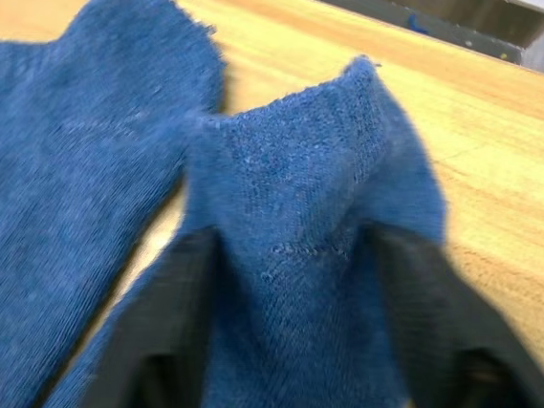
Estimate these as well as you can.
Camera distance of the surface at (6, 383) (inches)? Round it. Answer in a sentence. The surface at (6, 383) has a depth from the camera of 3 inches.
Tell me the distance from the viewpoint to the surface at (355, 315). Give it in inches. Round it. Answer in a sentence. Along the camera's viewing axis, the surface at (355, 315) is 3 inches out.
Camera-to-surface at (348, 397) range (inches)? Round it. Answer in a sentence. The surface at (348, 397) appears at a camera distance of 3 inches.
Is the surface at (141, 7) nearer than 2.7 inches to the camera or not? No.
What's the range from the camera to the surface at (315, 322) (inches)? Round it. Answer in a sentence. The surface at (315, 322) has a depth from the camera of 3 inches.
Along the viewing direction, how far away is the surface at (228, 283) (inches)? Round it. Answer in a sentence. From the look of it, the surface at (228, 283) is 4 inches from the camera.
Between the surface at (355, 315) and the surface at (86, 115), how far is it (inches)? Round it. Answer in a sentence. The real-world distance between the surface at (86, 115) and the surface at (355, 315) is approximately 4 inches.
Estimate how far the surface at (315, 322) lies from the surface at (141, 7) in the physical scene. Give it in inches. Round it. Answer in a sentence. Taking depth into account, the surface at (141, 7) and the surface at (315, 322) are 5 inches apart.
